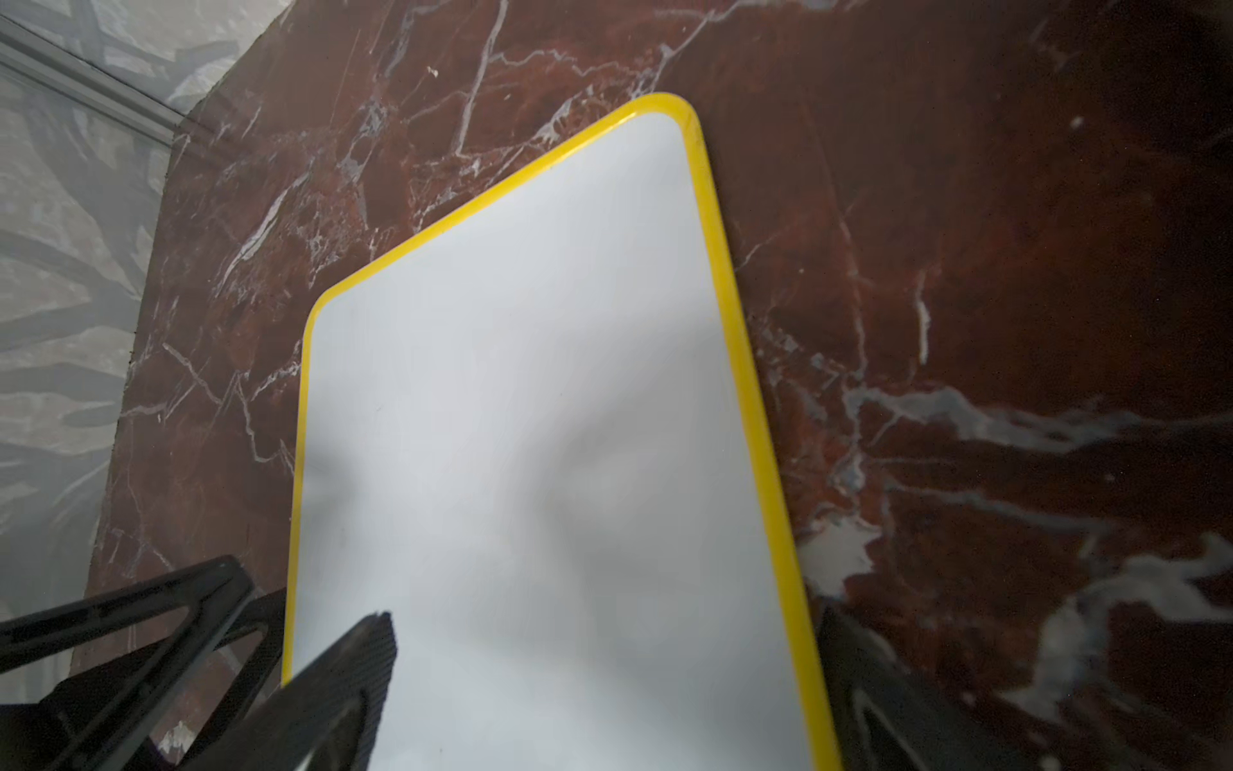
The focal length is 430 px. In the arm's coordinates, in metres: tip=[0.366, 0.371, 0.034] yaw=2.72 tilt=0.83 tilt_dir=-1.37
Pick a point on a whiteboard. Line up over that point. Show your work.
Whiteboard: pixel (541, 499)
Where the gripper would land: (652, 608)
Offset right in the picture ≈ -0.037 m
Offset up in the picture ≈ 0.025 m
Picture right, in the arm's axes = (cos(yaw), sin(yaw)) = (cos(2.72), sin(2.72)) = (-0.912, 0.409)
Picture up, in the arm's axes = (-sin(yaw), cos(yaw)) = (-0.409, -0.912)
Move = offset right * picture right + offset up * picture up = -0.037 * (-0.912, 0.409) + 0.025 * (-0.409, -0.912) = (0.024, -0.038) m
New position = tip + move = (0.366, 0.371) + (0.024, -0.038) = (0.390, 0.333) m
Distance to move = sqrt(0.024^2 + (-0.038)^2) = 0.045 m
Lined up before moving (within 0.02 m)? 0.045 >= 0.02, so no
